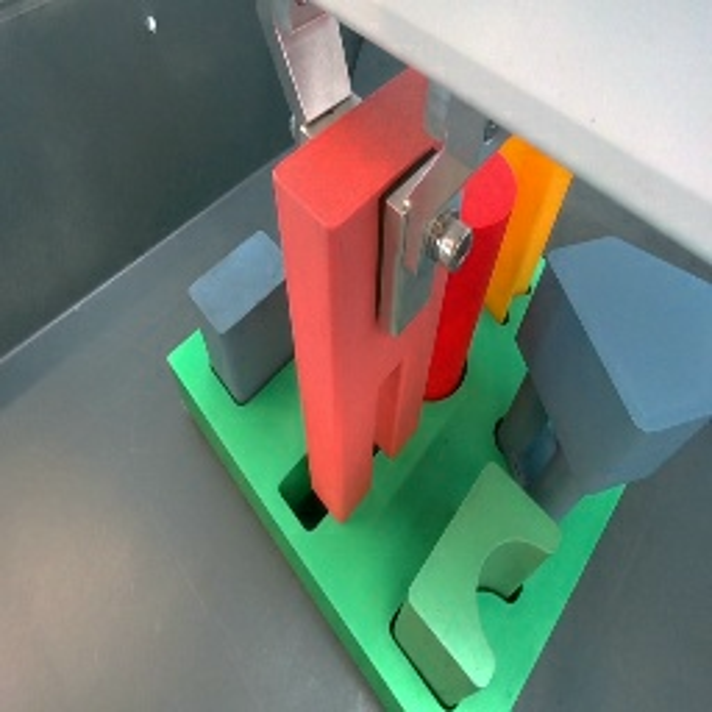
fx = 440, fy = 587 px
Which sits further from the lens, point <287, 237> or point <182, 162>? point <182, 162>
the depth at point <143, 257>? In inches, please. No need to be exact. 15
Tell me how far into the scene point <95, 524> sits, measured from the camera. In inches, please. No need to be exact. 11
